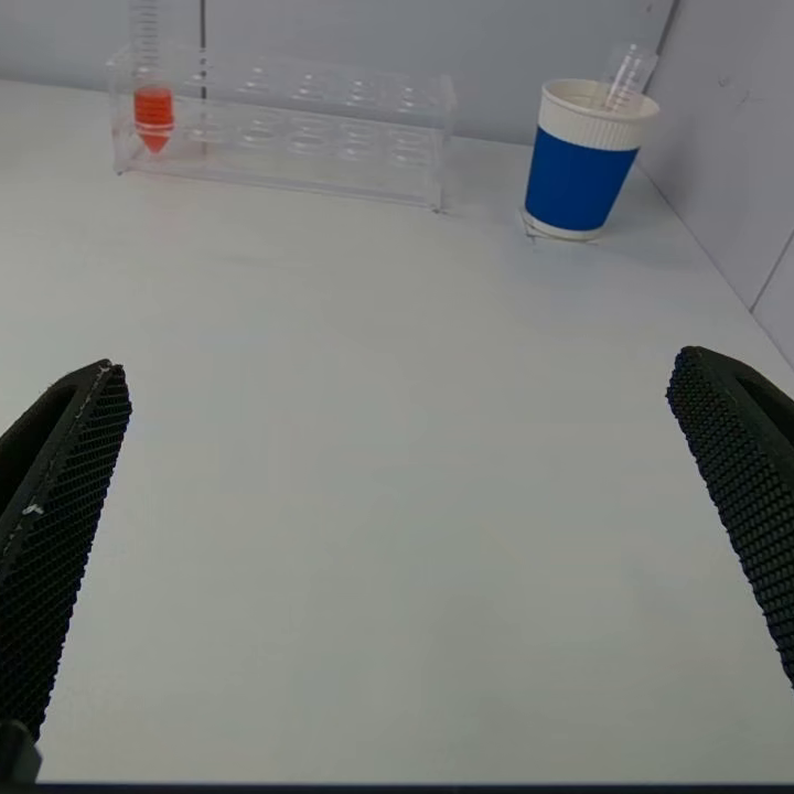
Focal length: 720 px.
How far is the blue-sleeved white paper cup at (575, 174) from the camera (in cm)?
47.1
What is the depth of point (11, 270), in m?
0.396
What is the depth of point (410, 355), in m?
0.373
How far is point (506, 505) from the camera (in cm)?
29.7
